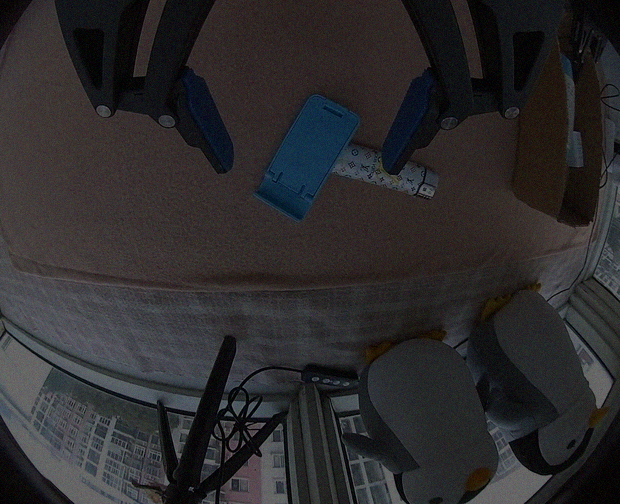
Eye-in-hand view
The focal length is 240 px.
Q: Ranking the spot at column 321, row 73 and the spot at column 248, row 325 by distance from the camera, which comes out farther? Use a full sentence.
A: Of the spot at column 321, row 73 and the spot at column 248, row 325, the one farther from the camera is the spot at column 248, row 325.
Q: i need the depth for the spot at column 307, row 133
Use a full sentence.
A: The distance from the camera to the spot at column 307, row 133 is 13.8 centimetres.
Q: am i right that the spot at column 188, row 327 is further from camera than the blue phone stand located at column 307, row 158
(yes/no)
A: yes
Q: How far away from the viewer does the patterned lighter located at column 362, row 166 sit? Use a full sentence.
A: The distance from the camera to the patterned lighter located at column 362, row 166 is 14.8 centimetres.
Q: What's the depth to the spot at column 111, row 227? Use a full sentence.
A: Along the camera's viewing axis, the spot at column 111, row 227 is 15.3 centimetres out.
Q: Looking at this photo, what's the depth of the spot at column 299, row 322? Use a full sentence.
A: From where the picture was taken, the spot at column 299, row 322 is about 20.8 centimetres away.
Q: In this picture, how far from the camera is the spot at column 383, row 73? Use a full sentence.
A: Looking through the camera, the spot at column 383, row 73 is about 13.2 centimetres away.
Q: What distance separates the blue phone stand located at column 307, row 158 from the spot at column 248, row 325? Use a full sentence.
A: The segment joining the blue phone stand located at column 307, row 158 and the spot at column 248, row 325 has a length of 15.6 centimetres.
